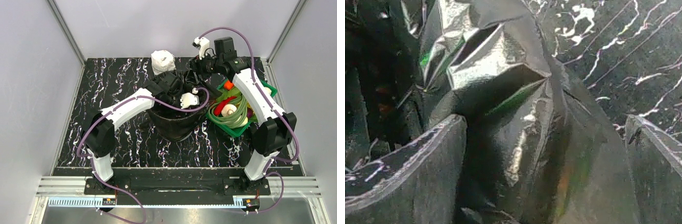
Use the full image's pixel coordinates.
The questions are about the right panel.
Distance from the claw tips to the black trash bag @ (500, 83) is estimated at 2.5 cm.
